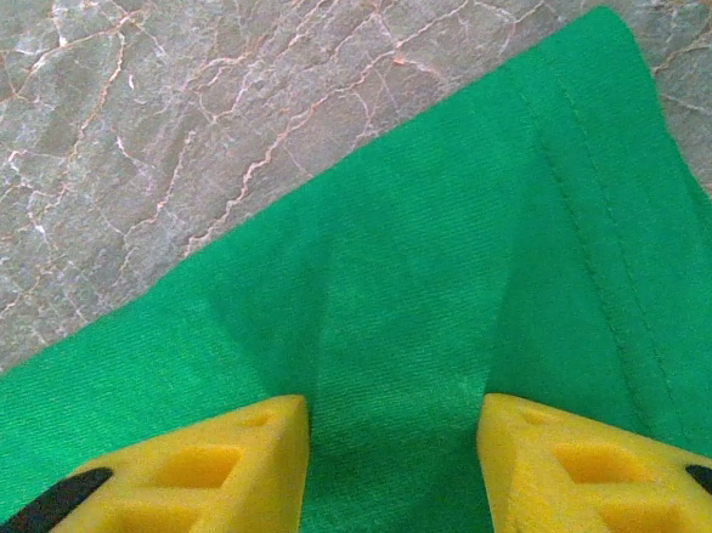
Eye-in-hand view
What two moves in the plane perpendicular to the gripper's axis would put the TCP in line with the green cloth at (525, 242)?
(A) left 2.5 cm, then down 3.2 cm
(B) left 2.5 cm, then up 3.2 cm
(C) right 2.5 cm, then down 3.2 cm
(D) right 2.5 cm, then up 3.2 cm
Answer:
D
